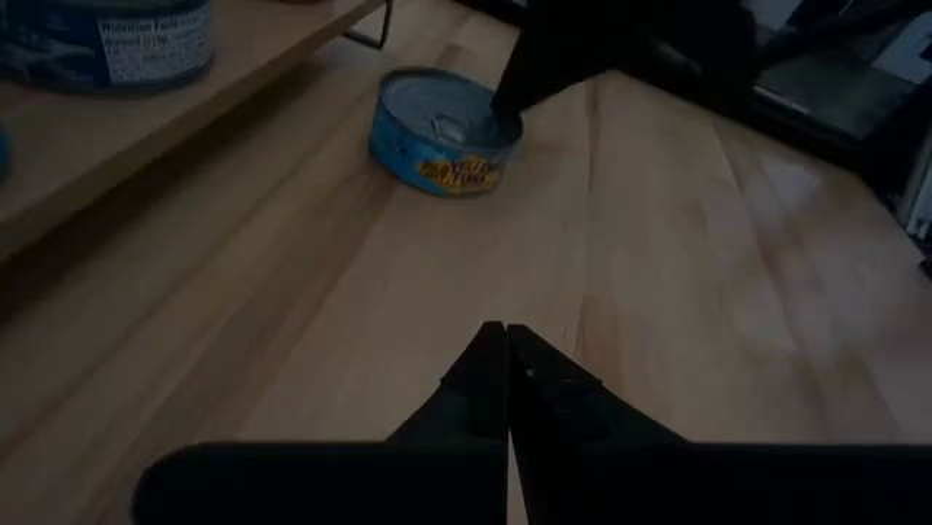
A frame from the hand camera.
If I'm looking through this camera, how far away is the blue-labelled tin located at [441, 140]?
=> 24.2 cm
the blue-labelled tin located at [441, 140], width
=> 7.6 cm
